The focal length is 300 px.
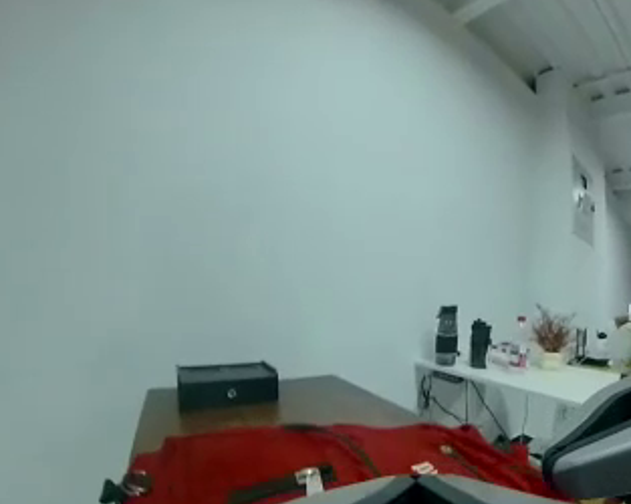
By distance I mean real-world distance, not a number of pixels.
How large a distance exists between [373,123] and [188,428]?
1154 millimetres

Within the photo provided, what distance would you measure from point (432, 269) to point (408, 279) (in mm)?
145

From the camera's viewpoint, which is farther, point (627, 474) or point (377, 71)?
point (377, 71)

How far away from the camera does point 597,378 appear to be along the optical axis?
72.6cm

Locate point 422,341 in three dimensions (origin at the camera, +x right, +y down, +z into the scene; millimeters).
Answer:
(434, 363, 1159)

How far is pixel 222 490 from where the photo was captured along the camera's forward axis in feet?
0.625

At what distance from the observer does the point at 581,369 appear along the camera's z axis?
2.854 feet

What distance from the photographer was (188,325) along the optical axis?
2.756ft

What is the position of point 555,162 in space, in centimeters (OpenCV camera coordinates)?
(147.8, -67.9, 160.9)

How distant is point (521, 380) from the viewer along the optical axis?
2.609 feet

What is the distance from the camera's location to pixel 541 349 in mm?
936

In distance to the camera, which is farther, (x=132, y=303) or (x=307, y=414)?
(x=132, y=303)

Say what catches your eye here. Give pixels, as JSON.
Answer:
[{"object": "backpack", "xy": [279, 472]}]

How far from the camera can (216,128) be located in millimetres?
942

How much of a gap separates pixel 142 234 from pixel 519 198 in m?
1.825

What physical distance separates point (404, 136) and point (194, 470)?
4.274ft

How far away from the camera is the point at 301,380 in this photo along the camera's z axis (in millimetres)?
901
